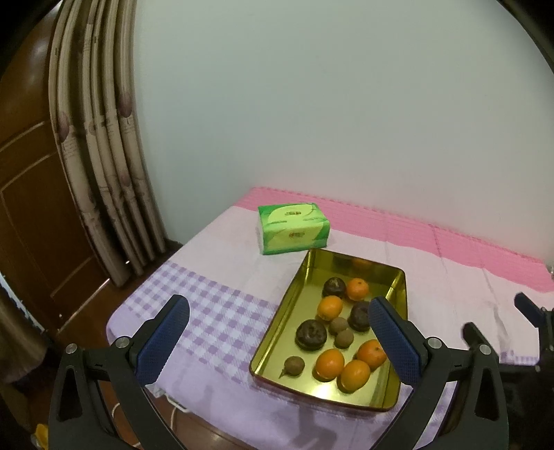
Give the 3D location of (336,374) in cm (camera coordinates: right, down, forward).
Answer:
(7.1, 16.9, 20.9)

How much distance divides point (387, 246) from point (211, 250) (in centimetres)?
40.6

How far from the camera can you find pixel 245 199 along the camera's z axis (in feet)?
2.039

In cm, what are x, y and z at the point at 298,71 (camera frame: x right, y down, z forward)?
(5.6, -42.4, 43.6)

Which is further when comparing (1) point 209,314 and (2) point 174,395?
(1) point 209,314

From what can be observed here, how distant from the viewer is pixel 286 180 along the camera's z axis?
0.637 metres

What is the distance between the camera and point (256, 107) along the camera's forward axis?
0.536 metres

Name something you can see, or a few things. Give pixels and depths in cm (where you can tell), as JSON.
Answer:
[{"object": "gold tray", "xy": [287, 301]}, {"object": "green tissue pack", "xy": [293, 232], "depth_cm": 40.1}]

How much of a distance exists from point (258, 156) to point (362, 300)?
1.652 feet

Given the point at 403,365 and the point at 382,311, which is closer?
the point at 403,365

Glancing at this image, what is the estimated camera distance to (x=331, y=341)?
0.269 metres

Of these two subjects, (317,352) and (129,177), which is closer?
(317,352)

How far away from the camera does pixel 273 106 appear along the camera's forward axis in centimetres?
51.9

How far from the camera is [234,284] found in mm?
357

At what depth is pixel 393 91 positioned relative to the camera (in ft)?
1.241

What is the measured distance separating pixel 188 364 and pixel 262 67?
684 millimetres

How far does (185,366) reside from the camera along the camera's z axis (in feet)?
0.760

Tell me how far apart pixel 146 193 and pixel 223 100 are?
57.4 centimetres
